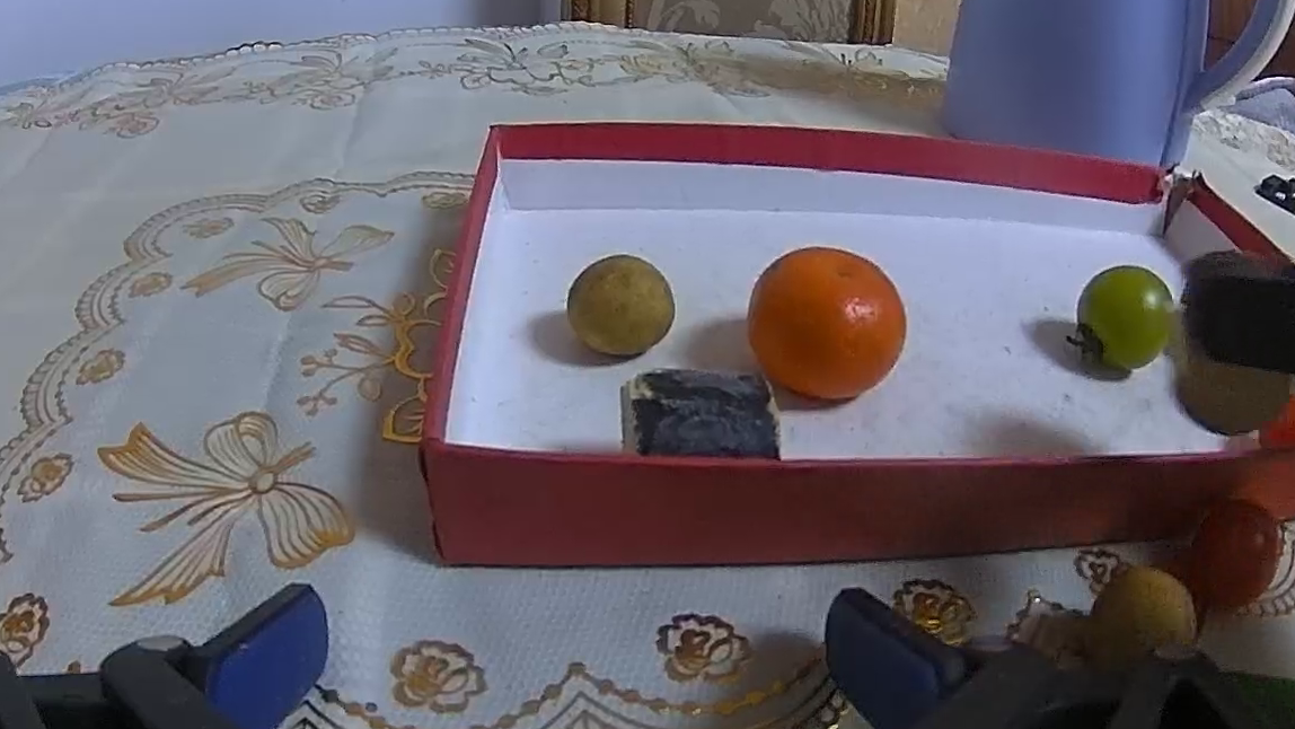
Move the blue kettle, not the camera: which way, horizontally, gets it centred in the image? left
The red box at (537,411) is fixed in place; which horizontal direction should the blue kettle be shifted to reach it? left
For a robot that picked up the yellowish fruit at (618,304), which way would it carry it to reach the blue kettle, left or right in the frame? right
Is the yellowish fruit at (618,304) too wide relative to a 1.2 cm gripper opening? Yes or no? yes
From where the camera sits, is the blue kettle farther or closer than the yellowish fruit at (618,304)? farther
The yellowish fruit at (618,304) stays where it is. Does the blue kettle need to move up or down in the image to get there? down
Imagine the robot picked up the red box at (537,411) and placed it at the blue kettle. Would it have moved the object closer to the camera or farther from the camera? farther
In the camera image, is the red box at (537,411) up or down from the blue kettle? down
